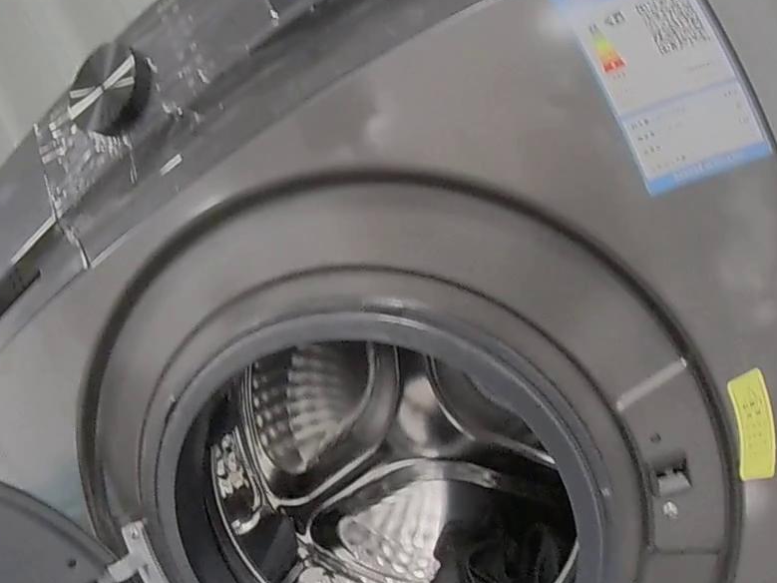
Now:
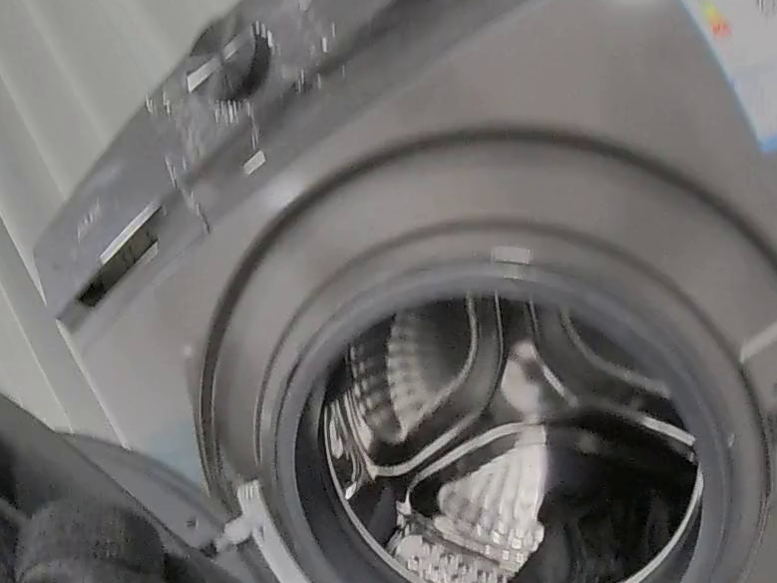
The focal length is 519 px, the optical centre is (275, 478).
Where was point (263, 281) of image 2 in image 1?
[142, 318]
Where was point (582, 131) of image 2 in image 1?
[458, 175]
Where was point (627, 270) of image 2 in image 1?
[502, 318]
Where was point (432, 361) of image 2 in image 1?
[335, 391]
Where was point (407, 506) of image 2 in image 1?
[308, 537]
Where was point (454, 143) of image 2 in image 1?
[329, 185]
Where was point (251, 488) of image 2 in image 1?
[136, 528]
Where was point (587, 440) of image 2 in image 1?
[485, 475]
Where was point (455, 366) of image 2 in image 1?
[355, 397]
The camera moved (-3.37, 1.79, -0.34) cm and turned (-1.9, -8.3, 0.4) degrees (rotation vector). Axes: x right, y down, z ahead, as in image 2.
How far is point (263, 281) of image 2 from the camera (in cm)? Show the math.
Match in image 1: (142, 318)
Lens distortion: too large to triangulate
Estimated depth ≈ 34.8 cm
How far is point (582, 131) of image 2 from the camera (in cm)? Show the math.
Match in image 1: (458, 175)
Lens distortion: too large to triangulate
Estimated depth ≈ 20.1 cm
